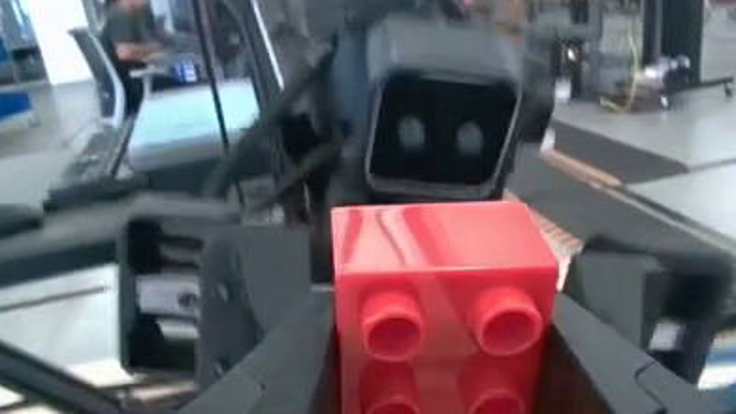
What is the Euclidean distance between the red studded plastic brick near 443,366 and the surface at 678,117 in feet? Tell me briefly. ~14 feet
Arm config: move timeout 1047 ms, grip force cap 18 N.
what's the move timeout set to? The move timeout is set to 1047 ms.
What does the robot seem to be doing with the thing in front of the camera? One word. Holding
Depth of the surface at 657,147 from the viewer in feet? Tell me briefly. Roughly 11 feet.
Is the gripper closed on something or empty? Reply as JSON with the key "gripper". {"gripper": "closed on something"}
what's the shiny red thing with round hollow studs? It's a red toy building brick.
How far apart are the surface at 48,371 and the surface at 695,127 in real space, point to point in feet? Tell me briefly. 13 feet
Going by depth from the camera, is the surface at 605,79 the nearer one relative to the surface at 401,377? no
